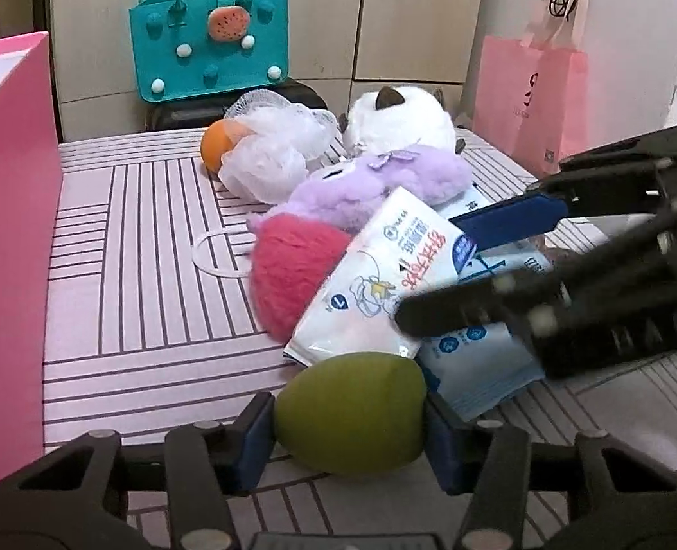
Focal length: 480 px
<question>Order pixel 378,74 and pixel 120,9 by distance to the camera: which is closest?</question>
<answer>pixel 120,9</answer>
<question>Need depth of pixel 491,198 from the camera. Report lengths in meters. Number only.</question>
<answer>0.356</answer>
<question>Give the depth of pixel 543,38 relative to the camera. Report lengths in meters. Number only.</question>
<answer>0.913</answer>
<question>Which lies at the greater depth: pixel 553,507 or pixel 588,127?</question>
<answer>pixel 588,127</answer>
<question>depth of pixel 157,477
Report lengths in meters. Number only.</question>
<answer>0.088</answer>
